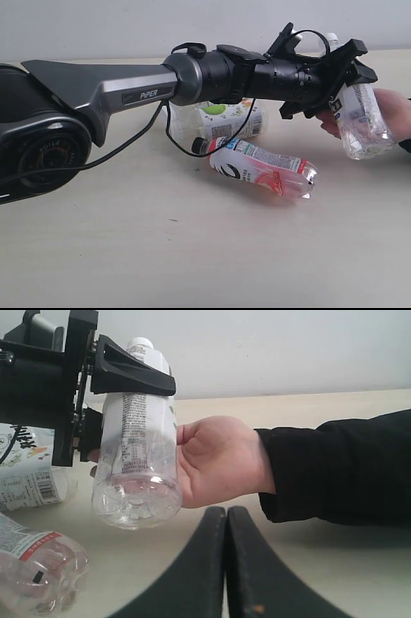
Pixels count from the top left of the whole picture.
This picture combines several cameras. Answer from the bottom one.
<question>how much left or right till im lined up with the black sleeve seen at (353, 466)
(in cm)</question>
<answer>Right by 10.8 cm.</answer>
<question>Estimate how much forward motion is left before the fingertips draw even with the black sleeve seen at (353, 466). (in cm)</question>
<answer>16.3 cm.</answer>
